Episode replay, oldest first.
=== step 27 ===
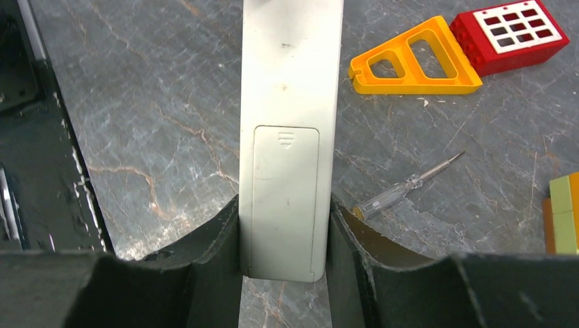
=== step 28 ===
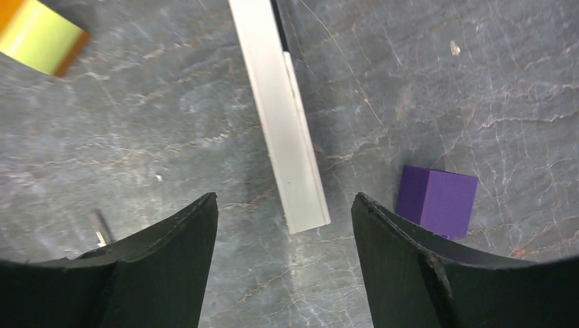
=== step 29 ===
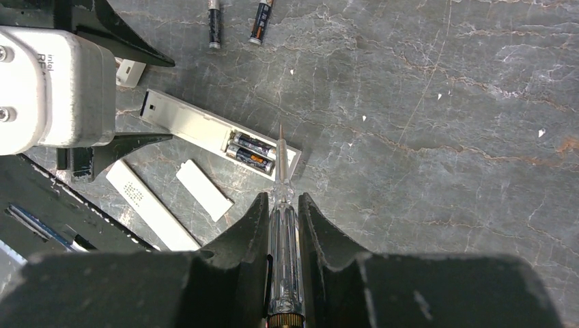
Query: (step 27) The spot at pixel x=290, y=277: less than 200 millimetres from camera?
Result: yes
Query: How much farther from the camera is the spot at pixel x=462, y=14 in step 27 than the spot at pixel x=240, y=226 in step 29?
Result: 209 millimetres
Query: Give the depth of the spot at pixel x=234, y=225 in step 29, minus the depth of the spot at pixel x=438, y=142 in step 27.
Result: -193 millimetres
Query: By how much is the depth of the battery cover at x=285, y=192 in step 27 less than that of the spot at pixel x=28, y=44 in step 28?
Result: 38 millimetres
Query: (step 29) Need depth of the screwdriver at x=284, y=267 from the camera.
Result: 103 millimetres
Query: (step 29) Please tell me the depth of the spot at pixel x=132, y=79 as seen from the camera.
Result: 283 millimetres
